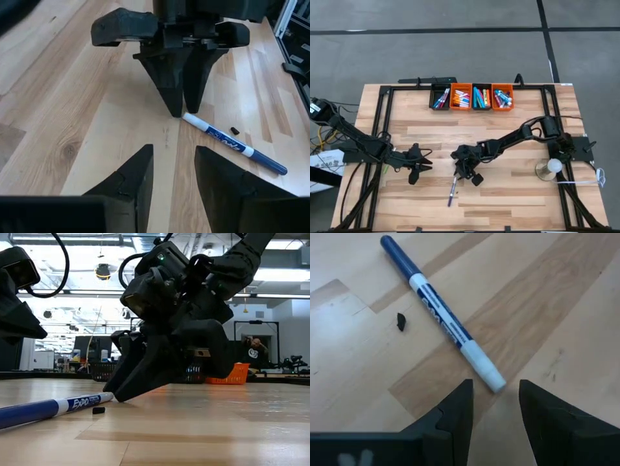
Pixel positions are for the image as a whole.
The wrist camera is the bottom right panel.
(1) What is the distance between the camera and the spot at 530,438? Report lengths in inches. A rough figure will do.
Solution: 3
(2) Compute the norm of the vector from the spot at 489,373 to the blue marker at 440,315. Report lengths in inches. A rough figure will do.
Solution: 2
(3) Tell me the distance between the small black chip at 401,320 and the spot at 447,376. Report lengths in inches. A rough figure will do.
Solution: 2
